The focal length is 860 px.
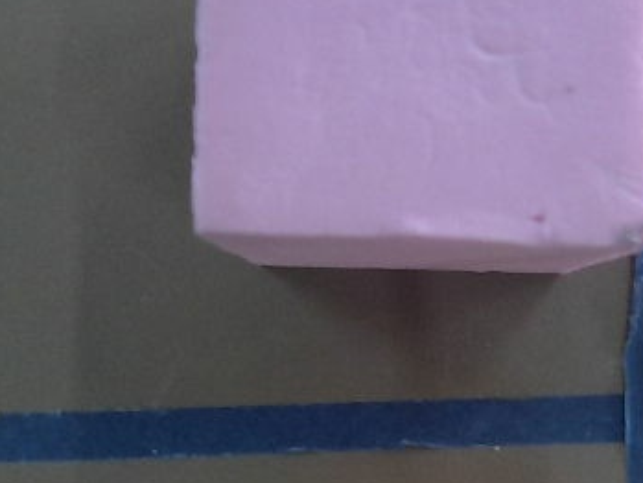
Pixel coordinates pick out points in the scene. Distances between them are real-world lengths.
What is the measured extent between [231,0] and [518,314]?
3.42 inches

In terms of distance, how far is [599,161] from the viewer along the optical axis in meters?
0.114

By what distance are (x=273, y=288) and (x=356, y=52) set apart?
0.068 m

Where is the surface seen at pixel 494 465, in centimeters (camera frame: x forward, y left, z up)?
(16.8, -3.5, -4.5)

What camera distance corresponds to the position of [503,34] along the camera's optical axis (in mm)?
116

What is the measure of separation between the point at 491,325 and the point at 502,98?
0.218ft

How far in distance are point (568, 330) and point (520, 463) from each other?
0.029m

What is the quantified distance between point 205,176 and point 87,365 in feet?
0.242

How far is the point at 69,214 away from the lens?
17.8 cm

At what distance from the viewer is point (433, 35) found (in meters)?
0.117

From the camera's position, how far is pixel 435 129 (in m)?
0.116

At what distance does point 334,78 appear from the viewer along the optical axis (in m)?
0.117

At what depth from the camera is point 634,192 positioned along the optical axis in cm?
11.3

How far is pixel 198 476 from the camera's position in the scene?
0.562ft

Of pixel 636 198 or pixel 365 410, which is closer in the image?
pixel 636 198

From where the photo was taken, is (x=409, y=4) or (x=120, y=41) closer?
(x=409, y=4)

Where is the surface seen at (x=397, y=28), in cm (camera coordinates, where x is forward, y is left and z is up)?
(11.7, -1.0, 2.9)

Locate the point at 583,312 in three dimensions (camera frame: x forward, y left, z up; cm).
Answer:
(17.0, -5.3, -1.4)

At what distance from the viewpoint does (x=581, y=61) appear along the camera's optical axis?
0.115 metres
